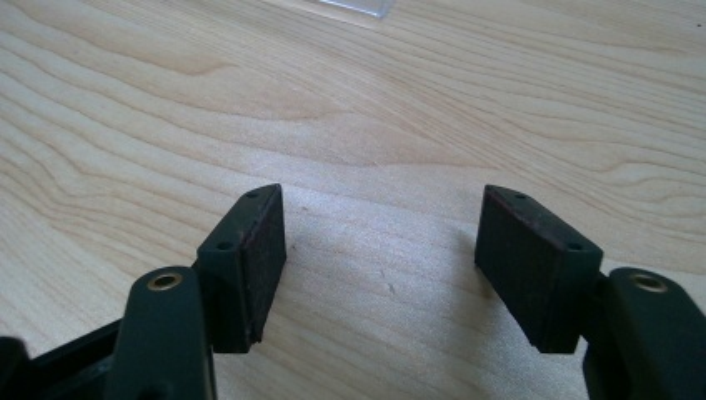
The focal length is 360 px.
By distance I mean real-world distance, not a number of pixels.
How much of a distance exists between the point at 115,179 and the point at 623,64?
0.669 ft

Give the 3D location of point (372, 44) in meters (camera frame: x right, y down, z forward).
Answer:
(0.009, -0.067, 0.156)

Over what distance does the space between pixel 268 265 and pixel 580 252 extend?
0.062 metres

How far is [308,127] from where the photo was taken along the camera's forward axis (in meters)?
0.134

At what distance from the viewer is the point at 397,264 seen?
0.109m

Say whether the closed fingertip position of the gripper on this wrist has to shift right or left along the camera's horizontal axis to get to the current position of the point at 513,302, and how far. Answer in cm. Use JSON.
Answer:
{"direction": "right", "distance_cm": 2.7}

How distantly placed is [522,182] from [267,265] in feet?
0.299

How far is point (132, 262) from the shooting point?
0.109m

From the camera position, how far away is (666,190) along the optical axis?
123mm

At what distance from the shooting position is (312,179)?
12.3 cm

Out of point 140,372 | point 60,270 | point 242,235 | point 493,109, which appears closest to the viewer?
point 140,372

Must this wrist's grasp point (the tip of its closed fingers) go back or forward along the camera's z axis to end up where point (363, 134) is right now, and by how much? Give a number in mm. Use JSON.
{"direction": "forward", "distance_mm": 20}

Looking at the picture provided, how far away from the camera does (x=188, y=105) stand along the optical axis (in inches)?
5.44

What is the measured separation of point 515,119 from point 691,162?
0.062 metres

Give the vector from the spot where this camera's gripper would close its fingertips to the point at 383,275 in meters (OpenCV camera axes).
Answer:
(0.000, 0.016, -0.005)

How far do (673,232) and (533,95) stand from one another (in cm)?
6.6

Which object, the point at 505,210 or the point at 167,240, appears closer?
the point at 505,210

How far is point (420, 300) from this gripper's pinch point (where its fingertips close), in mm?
26

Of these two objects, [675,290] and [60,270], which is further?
[60,270]

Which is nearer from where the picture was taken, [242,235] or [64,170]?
[242,235]

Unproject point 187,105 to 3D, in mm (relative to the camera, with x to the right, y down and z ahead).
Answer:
(-63, -36, 138)

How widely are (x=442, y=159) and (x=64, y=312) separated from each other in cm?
12.5

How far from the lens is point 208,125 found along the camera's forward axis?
5.27 inches

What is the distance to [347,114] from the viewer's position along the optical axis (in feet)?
0.450

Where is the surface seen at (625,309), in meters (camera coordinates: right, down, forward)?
(0.043, 0.017, 0.056)

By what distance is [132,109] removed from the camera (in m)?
0.137

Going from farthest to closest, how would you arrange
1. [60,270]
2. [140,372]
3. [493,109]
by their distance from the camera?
[493,109] → [60,270] → [140,372]
